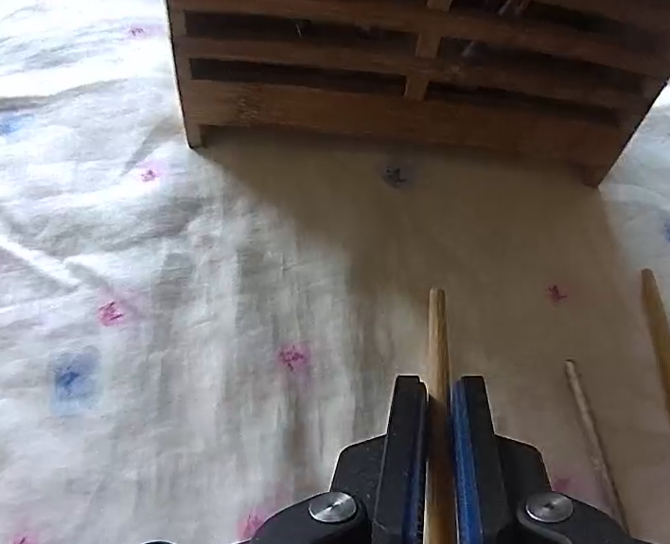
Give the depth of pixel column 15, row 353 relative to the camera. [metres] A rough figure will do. I'd estimate 0.14 metres.
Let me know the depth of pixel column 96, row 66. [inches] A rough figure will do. I'd estimate 8 inches.
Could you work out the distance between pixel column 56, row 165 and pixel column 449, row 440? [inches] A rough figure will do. Best guess: 6 inches.
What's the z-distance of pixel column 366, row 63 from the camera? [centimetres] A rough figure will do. Around 15 centimetres.
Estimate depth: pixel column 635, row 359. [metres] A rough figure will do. Somewhere near 0.15 metres.
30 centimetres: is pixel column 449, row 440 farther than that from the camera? Nope.
